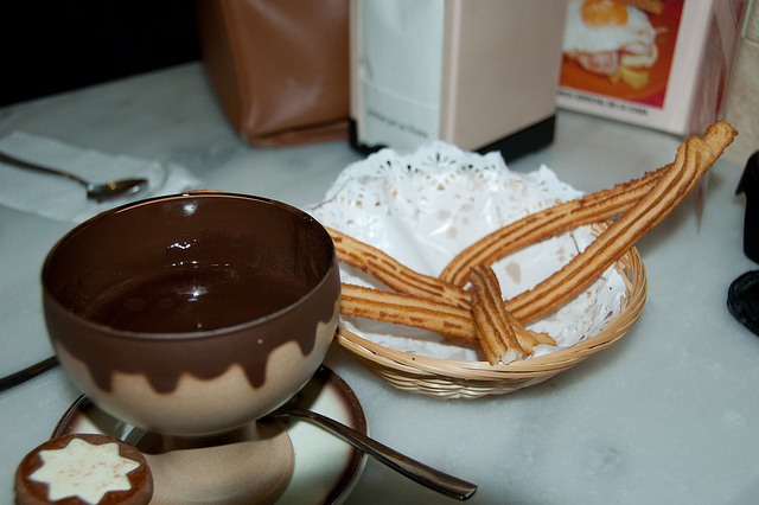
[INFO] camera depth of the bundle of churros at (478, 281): 48.6 cm
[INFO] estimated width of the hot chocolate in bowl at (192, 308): 11.0 cm
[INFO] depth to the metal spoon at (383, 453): 39.6 cm
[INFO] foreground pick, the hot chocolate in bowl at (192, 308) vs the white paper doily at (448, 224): the hot chocolate in bowl
